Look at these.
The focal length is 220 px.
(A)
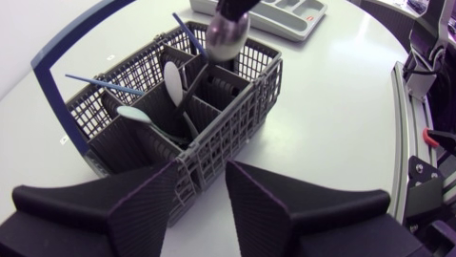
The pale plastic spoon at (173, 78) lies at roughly 19.2 centimetres from the camera.
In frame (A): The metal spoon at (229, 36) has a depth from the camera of 11.0 centimetres.
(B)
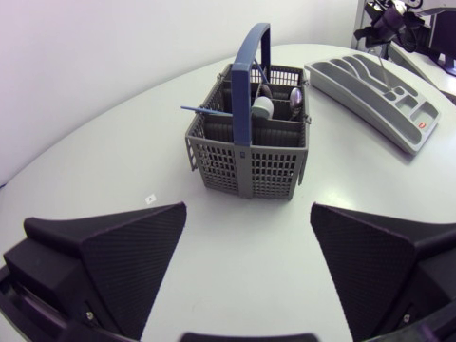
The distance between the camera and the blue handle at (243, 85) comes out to 18.7 centimetres.
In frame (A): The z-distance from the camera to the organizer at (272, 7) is 48.3 centimetres.
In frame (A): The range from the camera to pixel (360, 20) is 57.2 centimetres.
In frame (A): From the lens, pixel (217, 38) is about 11.2 centimetres away.
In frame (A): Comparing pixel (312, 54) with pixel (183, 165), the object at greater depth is pixel (312, 54).
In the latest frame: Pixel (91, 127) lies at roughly 50.8 centimetres from the camera.
